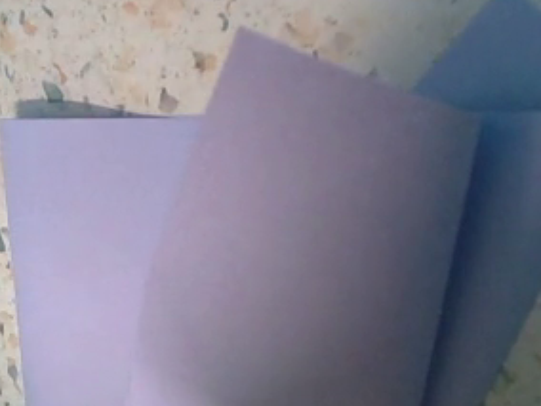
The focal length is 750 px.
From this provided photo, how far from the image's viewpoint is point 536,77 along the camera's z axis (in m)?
0.07

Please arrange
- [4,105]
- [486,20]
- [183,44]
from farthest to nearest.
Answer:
[4,105] > [183,44] > [486,20]

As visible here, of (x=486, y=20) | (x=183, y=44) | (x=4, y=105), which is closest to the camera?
(x=486, y=20)

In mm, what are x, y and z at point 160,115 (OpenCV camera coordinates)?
(-13, -11, 93)

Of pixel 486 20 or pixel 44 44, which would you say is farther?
pixel 44 44

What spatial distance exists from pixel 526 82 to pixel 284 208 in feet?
0.10

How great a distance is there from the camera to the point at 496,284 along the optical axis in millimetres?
71

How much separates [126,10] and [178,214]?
2.6 centimetres

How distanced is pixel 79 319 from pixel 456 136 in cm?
6.4

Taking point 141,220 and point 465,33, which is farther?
point 141,220

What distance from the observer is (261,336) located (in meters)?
0.09

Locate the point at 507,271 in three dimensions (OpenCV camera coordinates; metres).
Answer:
(0.022, 0.007, 0.070)

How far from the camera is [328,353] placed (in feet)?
0.27

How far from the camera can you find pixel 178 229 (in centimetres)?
9.6

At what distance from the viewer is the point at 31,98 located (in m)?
0.11

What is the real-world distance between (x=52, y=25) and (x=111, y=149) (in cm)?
1.9

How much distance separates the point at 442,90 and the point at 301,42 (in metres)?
0.02

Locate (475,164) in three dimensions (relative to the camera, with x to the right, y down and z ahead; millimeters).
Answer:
(19, -3, 72)

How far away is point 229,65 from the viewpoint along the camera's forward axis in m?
0.08

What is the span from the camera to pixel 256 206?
0.287 ft

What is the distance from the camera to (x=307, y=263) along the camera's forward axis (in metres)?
0.08

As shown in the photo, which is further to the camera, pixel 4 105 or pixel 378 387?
pixel 4 105
